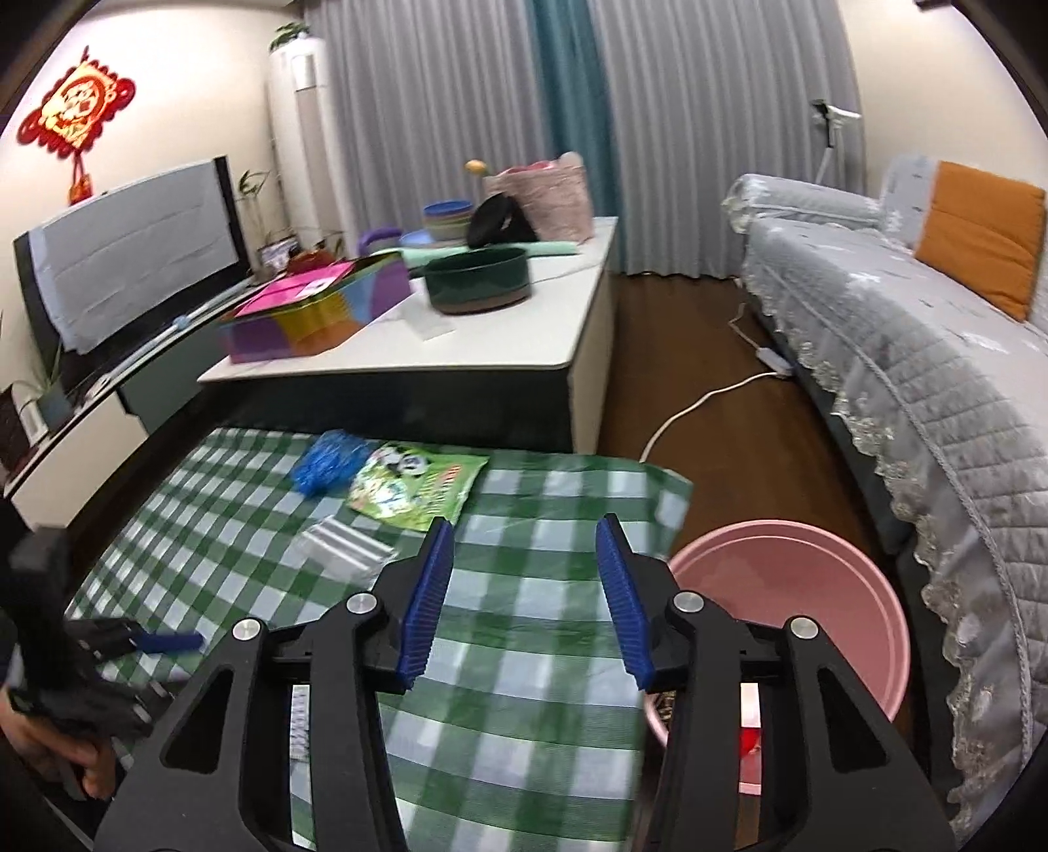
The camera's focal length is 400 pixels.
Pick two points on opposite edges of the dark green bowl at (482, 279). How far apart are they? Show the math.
Real span ≈ 12.9 cm
Edges: (427, 291), (528, 269)
Span in the image = √((528 − 427)² + (291 − 269)²) = 103 px
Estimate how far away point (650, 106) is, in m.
1.448
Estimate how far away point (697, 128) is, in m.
1.449
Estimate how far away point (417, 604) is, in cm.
7.6
